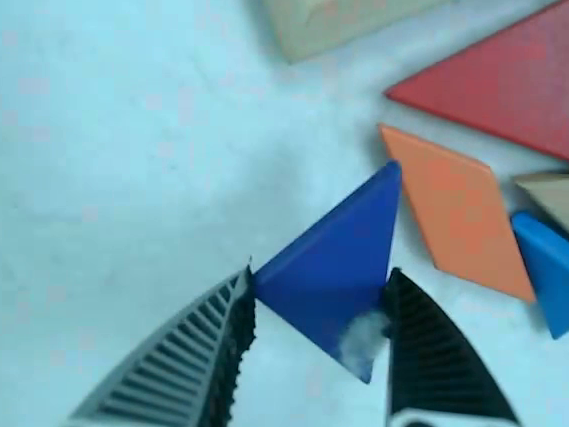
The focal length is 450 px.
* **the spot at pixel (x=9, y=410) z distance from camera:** 18.3 cm
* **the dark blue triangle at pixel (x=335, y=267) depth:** 11.4 cm
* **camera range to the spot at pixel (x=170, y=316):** 16.3 cm
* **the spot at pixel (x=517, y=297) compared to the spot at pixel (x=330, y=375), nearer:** The spot at pixel (x=517, y=297)
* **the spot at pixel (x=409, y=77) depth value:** 12.7 cm
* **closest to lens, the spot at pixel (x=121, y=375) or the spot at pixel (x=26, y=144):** The spot at pixel (x=121, y=375)
